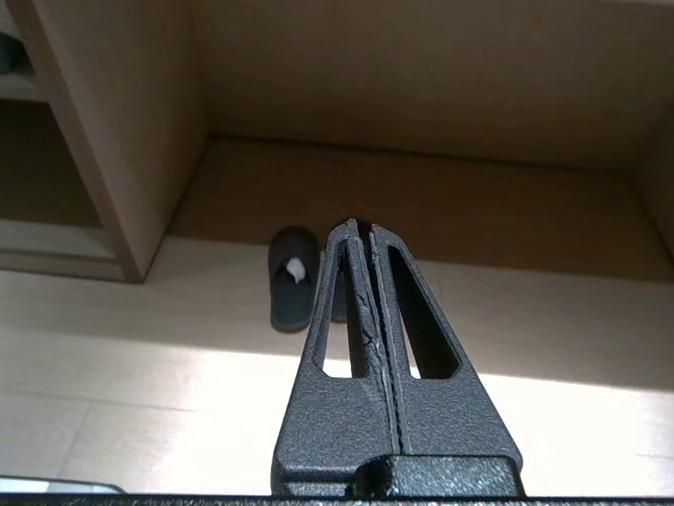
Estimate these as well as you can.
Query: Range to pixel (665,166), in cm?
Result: 106.8
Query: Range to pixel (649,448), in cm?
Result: 75.5
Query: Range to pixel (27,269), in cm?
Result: 91.4
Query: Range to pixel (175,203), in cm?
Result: 104.5
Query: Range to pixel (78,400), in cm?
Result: 76.0
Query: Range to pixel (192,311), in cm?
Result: 88.6
